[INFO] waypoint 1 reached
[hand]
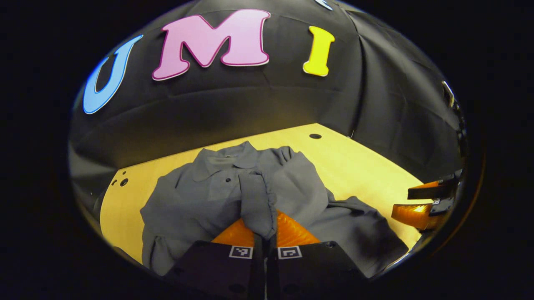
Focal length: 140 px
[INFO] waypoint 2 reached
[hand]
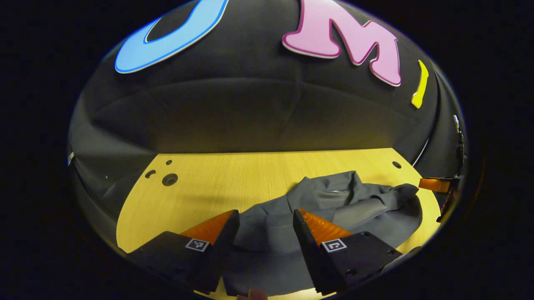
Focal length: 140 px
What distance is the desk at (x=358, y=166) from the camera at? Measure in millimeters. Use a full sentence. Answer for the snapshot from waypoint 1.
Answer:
The photo places the desk at (x=358, y=166) at a depth of 368 millimeters.
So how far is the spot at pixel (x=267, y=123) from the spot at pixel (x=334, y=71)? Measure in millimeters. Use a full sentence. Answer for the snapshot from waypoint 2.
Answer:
The estimated distance from the spot at pixel (x=334, y=71) to the spot at pixel (x=267, y=123) is 205 millimeters.
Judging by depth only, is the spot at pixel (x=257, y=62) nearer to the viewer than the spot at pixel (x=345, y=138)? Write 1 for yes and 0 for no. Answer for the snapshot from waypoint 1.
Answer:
1
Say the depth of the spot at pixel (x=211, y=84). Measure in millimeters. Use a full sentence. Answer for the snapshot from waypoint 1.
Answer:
The distance from the camera to the spot at pixel (x=211, y=84) is 333 millimeters.
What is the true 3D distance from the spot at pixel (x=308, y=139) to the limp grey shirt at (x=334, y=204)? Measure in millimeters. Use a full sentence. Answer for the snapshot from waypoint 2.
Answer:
distance from the spot at pixel (x=308, y=139) to the limp grey shirt at (x=334, y=204) is roughly 208 millimeters
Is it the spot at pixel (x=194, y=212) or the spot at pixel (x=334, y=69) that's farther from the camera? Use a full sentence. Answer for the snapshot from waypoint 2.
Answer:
When the spot at pixel (x=194, y=212) and the spot at pixel (x=334, y=69) are compared by camera distance, the farther is the spot at pixel (x=194, y=212).
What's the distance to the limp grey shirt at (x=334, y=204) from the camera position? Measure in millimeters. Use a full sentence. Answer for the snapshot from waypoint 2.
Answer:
The distance from the camera to the limp grey shirt at (x=334, y=204) is 263 millimeters.
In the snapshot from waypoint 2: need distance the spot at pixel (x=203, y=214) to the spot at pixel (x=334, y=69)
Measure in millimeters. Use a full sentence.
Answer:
The distance separating the spot at pixel (x=203, y=214) and the spot at pixel (x=334, y=69) is roughly 430 millimeters.
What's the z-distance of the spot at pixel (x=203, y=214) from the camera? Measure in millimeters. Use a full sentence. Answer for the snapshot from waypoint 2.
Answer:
From where the picture was taken, the spot at pixel (x=203, y=214) is about 236 millimeters away.
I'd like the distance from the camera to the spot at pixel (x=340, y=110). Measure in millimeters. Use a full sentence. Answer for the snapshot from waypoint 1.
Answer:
The spot at pixel (x=340, y=110) has a depth from the camera of 601 millimeters.
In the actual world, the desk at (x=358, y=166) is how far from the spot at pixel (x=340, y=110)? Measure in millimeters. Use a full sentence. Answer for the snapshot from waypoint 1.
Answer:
The straight-line distance between the desk at (x=358, y=166) and the spot at pixel (x=340, y=110) is 401 millimeters.
